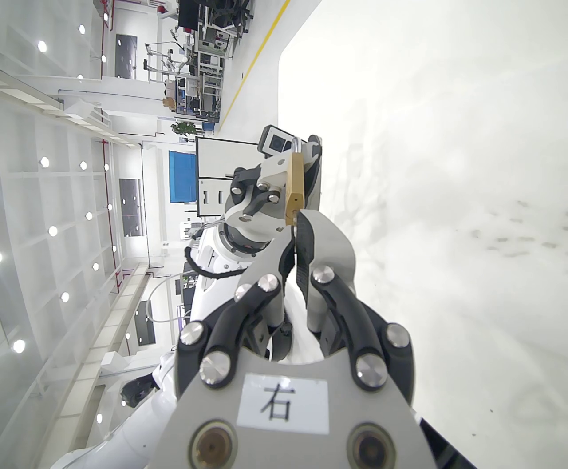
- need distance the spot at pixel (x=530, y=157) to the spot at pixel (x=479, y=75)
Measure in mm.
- 75 millimeters
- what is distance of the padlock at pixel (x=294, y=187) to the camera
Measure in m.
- 0.134 meters
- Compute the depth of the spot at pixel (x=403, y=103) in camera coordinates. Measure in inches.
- 8.6 inches
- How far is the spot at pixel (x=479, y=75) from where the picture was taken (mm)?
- 155 millimeters
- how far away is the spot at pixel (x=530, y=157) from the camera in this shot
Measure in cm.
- 13.5 centimeters
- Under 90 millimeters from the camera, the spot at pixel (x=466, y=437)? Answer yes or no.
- No
